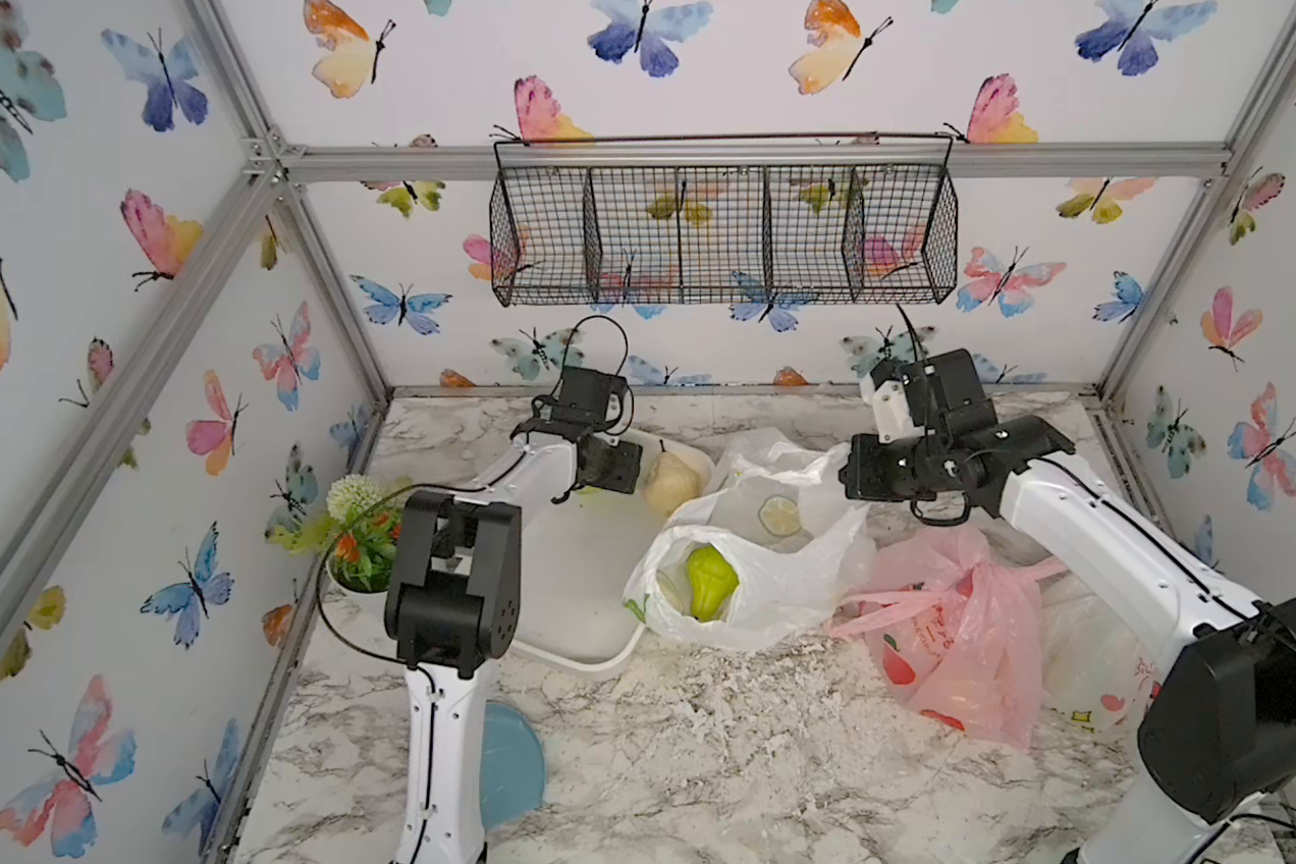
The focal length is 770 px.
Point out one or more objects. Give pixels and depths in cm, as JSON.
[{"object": "black wire mesh basket", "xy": [557, 226], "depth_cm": 100.2}]
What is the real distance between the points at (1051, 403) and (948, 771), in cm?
63.1
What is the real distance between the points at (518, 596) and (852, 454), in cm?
35.4
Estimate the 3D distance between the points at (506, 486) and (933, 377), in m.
0.386
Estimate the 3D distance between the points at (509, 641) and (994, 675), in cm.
51.7
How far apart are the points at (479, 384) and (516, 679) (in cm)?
54.2
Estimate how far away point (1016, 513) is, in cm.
60.2
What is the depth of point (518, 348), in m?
1.217
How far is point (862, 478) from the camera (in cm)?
76.6
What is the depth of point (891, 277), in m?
1.124
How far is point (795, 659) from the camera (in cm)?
94.4
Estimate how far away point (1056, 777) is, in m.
0.855
